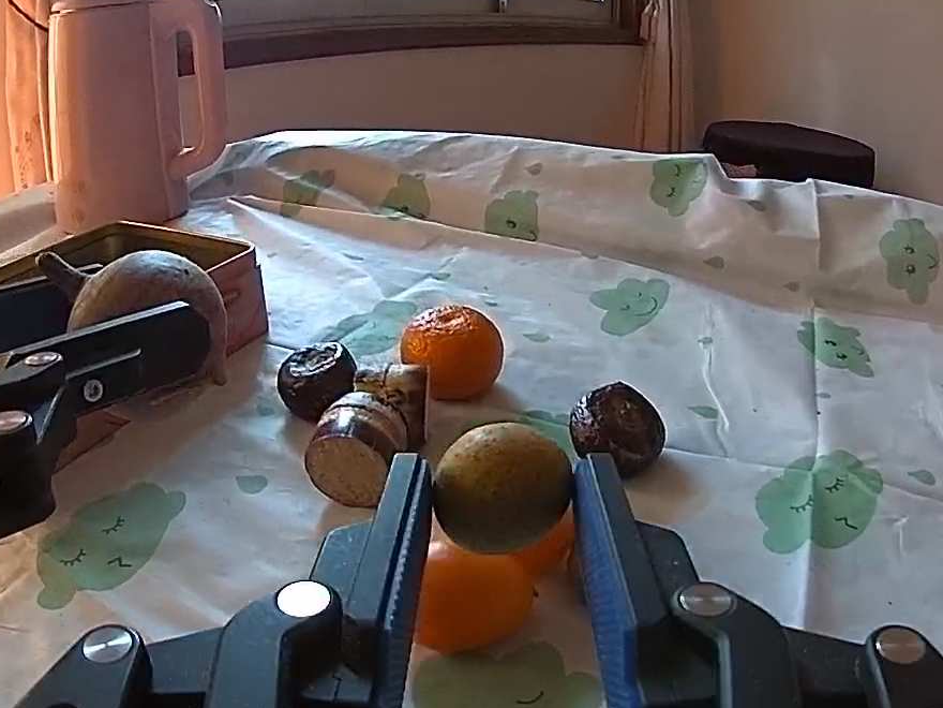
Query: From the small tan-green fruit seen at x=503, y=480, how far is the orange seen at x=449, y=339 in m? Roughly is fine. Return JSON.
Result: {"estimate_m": 0.17}
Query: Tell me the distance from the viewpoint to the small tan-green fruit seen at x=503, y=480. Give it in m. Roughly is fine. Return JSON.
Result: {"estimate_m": 0.12}
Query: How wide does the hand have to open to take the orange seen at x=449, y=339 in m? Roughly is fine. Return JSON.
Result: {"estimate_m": 0.04}
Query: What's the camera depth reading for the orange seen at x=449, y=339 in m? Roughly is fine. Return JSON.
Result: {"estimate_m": 0.28}
